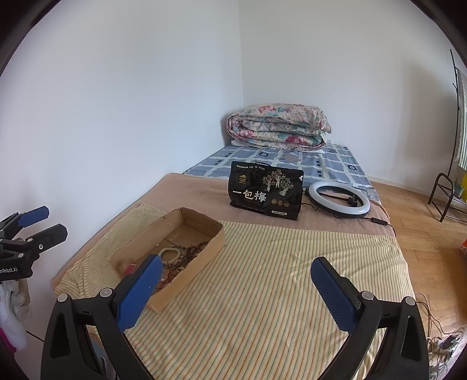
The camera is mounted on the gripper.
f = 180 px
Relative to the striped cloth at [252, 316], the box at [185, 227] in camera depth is farther.
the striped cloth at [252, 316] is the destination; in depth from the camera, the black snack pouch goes closer
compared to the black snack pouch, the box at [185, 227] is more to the left in this shot.
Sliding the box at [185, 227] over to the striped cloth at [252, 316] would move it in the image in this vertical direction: down.
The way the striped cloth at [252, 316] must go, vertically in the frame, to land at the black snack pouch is up.
